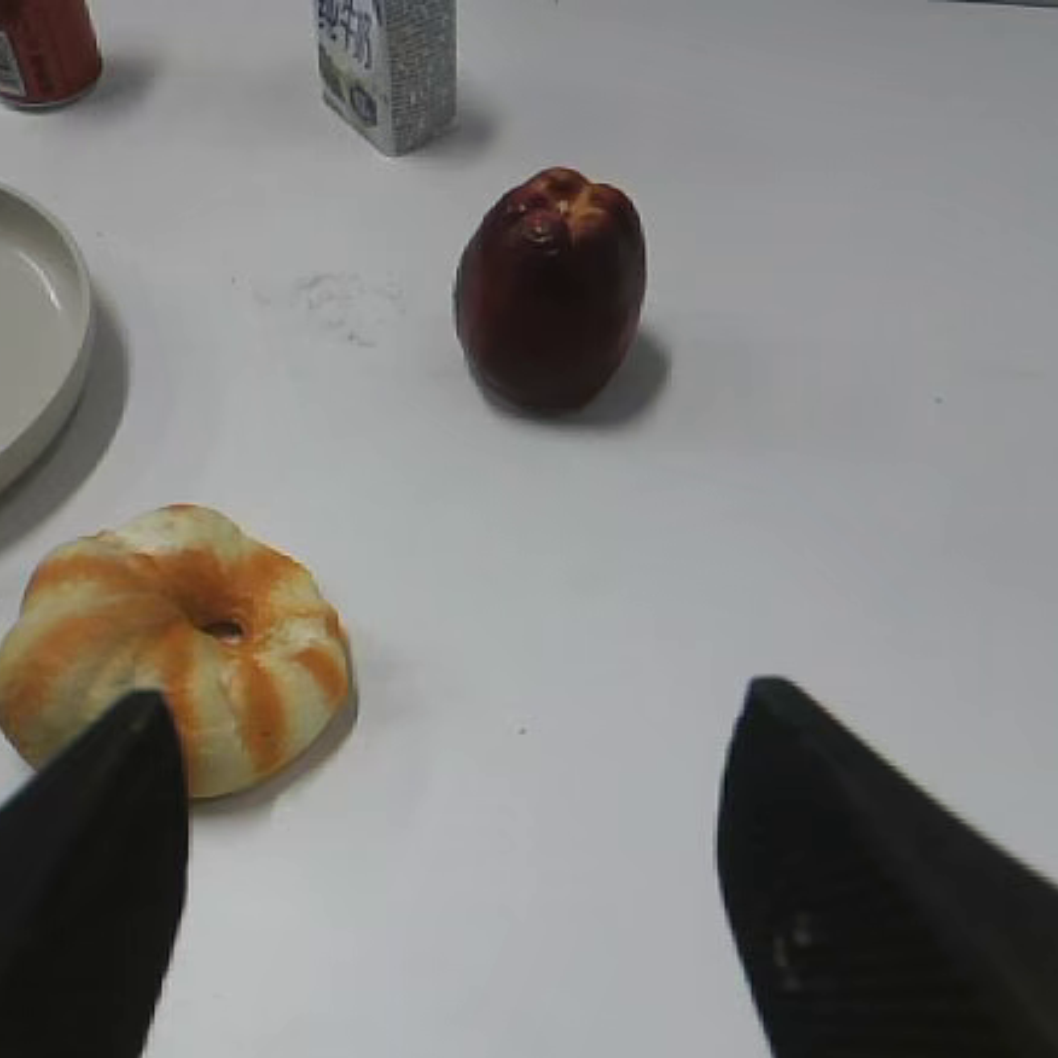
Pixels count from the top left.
depth to the apple: 40 centimeters.
breadth of the apple: 7 centimeters.
